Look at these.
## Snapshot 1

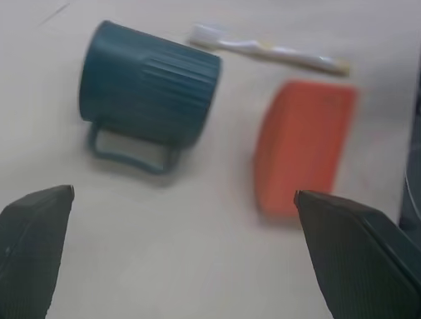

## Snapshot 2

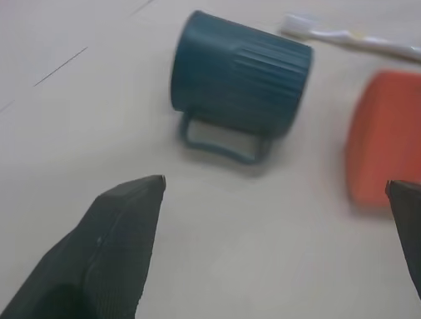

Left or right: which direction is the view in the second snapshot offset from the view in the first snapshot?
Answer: left
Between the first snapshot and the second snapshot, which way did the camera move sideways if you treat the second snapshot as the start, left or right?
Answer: right
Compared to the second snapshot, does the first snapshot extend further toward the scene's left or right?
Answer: right
